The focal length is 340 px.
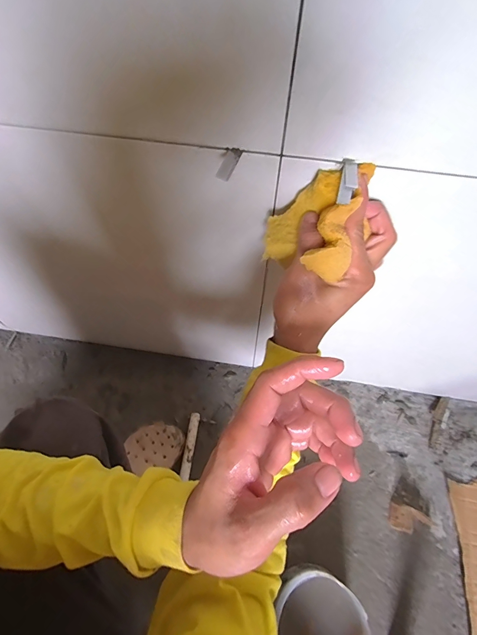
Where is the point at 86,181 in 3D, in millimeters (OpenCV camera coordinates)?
(-164, -147, 372)

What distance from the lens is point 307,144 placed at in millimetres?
269

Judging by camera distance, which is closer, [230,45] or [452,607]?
[230,45]

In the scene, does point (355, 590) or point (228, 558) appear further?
point (355, 590)

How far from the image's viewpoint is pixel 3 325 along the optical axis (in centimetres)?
83.7

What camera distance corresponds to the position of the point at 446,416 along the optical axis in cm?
77.9

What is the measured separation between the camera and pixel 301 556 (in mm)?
710

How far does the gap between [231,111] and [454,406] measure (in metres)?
0.81

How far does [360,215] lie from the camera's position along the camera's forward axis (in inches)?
10.81

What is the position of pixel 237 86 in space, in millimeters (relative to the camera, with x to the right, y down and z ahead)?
(0, -160, 239)

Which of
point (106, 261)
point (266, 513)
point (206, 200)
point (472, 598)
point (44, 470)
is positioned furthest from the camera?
point (472, 598)

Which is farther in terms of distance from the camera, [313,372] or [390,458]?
[390,458]

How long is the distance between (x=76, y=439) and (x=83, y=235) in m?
0.29

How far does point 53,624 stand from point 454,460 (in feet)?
2.49

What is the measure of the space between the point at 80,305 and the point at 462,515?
90.6 cm

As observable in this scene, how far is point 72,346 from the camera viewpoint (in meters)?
0.86

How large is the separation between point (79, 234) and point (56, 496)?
36.4 cm

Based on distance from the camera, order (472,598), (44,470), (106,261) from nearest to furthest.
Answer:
(44,470)
(106,261)
(472,598)

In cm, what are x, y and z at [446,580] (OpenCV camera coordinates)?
(39.6, 50.0, 65.6)

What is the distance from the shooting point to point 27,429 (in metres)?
0.34

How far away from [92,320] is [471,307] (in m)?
0.74

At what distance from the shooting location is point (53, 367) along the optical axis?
846 millimetres

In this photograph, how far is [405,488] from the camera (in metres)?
0.71
